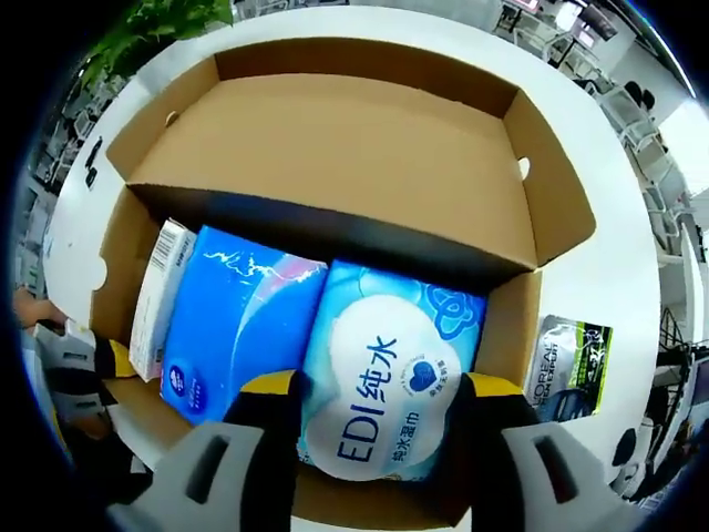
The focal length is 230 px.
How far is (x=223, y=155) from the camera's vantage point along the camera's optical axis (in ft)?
0.338

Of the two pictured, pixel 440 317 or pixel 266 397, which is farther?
pixel 440 317

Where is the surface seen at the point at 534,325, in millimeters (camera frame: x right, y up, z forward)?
(78, -26, 88)

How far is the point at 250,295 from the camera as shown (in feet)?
0.374

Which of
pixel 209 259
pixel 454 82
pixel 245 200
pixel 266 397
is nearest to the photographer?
pixel 266 397

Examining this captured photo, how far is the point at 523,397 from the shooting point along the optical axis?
2.73 inches

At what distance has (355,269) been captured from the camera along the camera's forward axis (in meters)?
0.121

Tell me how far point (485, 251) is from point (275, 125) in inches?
5.42

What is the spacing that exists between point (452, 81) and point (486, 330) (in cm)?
19.3

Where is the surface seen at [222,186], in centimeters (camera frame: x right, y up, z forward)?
(-7.5, 4.2, 9.5)

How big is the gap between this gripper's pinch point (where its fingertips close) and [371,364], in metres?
0.025

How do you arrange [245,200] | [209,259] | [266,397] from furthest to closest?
1. [209,259]
2. [245,200]
3. [266,397]

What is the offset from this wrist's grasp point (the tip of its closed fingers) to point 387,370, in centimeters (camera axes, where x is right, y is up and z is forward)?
(-0.3, 0.6, -2.1)

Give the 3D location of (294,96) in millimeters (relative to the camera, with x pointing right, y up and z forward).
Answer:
(-56, 128, 130)

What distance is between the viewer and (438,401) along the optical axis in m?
0.104

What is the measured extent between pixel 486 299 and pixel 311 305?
3.87 inches

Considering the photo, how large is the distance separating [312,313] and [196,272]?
0.081 m

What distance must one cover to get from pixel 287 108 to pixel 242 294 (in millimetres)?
125

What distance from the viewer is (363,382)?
0.104m

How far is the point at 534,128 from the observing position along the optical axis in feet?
0.356

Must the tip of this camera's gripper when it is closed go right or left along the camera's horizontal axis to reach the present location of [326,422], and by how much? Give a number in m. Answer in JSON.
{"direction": "left", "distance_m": 0.034}

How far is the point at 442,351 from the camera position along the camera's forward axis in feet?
0.365

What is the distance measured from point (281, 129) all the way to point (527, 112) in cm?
17.5

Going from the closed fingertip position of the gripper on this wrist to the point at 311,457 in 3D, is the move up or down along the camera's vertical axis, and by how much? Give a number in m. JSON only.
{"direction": "down", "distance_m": 0.047}

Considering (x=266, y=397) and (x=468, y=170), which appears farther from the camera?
(x=468, y=170)

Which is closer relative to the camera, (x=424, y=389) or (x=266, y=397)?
(x=266, y=397)

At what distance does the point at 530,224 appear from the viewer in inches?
4.16
